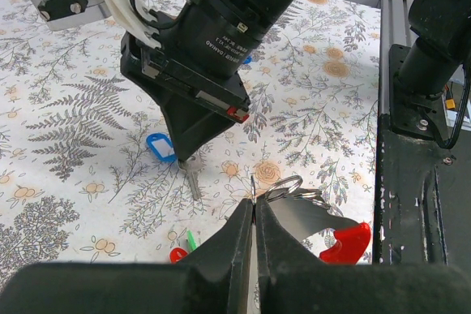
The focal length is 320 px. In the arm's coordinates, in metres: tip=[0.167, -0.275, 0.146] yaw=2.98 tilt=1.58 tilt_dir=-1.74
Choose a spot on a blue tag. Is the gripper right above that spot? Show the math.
Blue tag: pixel (161, 147)
Going straight down, the gripper lands at: (236, 295)
Offset right in the picture ≈ -0.085 m
Offset up in the picture ≈ 0.146 m
Picture right, in the arm's axes = (cos(yaw), sin(yaw)) = (cos(2.98), sin(2.98)) = (-0.987, 0.161)
Picture up, in the arm's axes = (-sin(yaw), cos(yaw)) = (-0.161, -0.987)
Move = offset right × picture right + offset up × picture up = -0.085 × (-0.987, 0.161) + 0.146 × (-0.161, -0.987) = (0.060, -0.158) m
Goal = tip + move = (0.167, -0.275) + (0.060, -0.158) = (0.227, -0.433) m
Length of the move = √(0.060² + (-0.158)²) = 0.169 m
Lined up (within 0.02 m)? 0.169 ≥ 0.02, so no
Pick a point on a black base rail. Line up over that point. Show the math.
Black base rail: pixel (421, 194)
Going straight down, the gripper lands at: (236, 295)
Offset right in the picture ≈ 0.191 m
Offset up in the picture ≈ 0.107 m
Picture right, in the arm's axes = (cos(yaw), sin(yaw)) = (cos(2.98), sin(2.98)) = (-0.987, 0.161)
Picture up, in the arm's axes = (-sin(yaw), cos(yaw)) = (-0.161, -0.987)
Move = offset right × picture right + offset up × picture up = 0.191 × (-0.987, 0.161) + 0.107 × (-0.161, -0.987) = (-0.206, -0.075) m
Goal = tip + move = (0.167, -0.275) + (-0.206, -0.075) = (-0.039, -0.350) m
Length of the move = √((-0.206)² + (-0.075)²) = 0.219 m
Lined up to begin with (within 0.02 m)? 0.219 ≥ 0.02, so no
